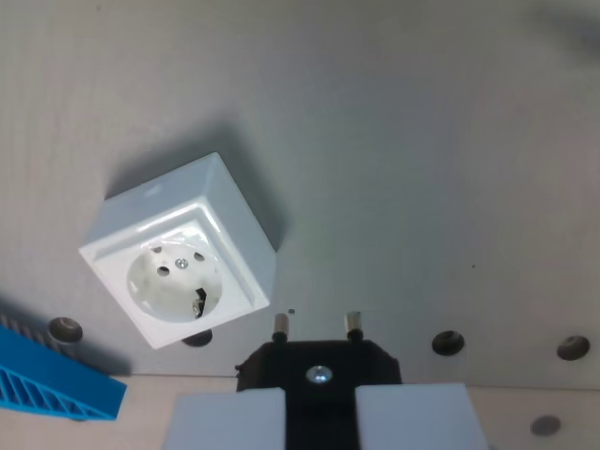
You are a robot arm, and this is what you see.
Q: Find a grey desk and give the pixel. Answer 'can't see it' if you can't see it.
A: (436, 171)
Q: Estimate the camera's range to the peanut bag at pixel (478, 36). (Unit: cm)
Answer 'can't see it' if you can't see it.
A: can't see it
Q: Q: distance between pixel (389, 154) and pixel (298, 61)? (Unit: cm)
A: 5.9 cm
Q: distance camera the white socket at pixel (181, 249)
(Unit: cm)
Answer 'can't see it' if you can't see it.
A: 27.5 cm
